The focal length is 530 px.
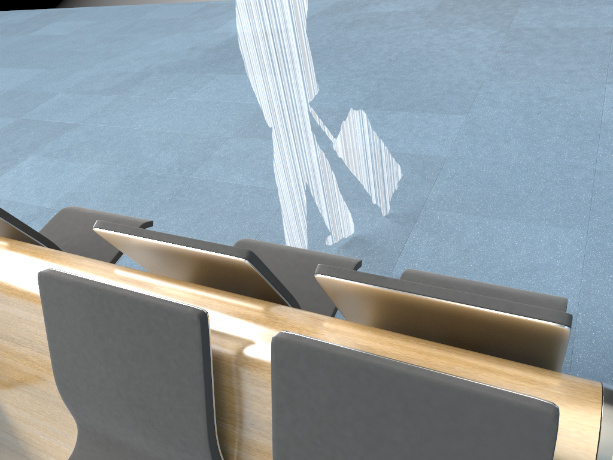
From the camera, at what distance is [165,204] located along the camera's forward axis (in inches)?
122

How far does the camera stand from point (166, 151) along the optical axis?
11.9 ft

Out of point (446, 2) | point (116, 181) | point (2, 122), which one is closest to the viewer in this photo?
point (116, 181)

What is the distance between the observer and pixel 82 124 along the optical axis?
4241 mm

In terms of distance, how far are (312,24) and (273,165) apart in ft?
11.7

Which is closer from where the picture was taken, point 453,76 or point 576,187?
point 576,187

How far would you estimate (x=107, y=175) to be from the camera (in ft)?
11.4

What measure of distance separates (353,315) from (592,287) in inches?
50.8

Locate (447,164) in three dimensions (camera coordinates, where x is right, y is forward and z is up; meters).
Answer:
(0.77, 2.92, 0.36)

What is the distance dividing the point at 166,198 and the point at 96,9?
5.45 m

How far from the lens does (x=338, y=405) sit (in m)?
0.95

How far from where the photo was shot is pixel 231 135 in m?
3.64

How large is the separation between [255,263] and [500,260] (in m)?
1.43

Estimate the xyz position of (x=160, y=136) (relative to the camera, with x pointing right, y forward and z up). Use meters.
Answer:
(-1.05, 3.82, 0.67)

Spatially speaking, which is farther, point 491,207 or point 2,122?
point 2,122

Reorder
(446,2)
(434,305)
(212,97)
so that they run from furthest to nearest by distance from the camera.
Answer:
(446,2) > (212,97) > (434,305)

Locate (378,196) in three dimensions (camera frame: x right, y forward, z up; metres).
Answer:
(0.35, 2.57, 0.16)

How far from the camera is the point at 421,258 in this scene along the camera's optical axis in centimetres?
237

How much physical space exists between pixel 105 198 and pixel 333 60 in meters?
2.21

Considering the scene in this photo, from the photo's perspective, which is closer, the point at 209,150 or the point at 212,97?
the point at 209,150

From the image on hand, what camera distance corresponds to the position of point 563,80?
11.3ft

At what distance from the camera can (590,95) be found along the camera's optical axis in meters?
3.23

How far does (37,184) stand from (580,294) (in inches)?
130
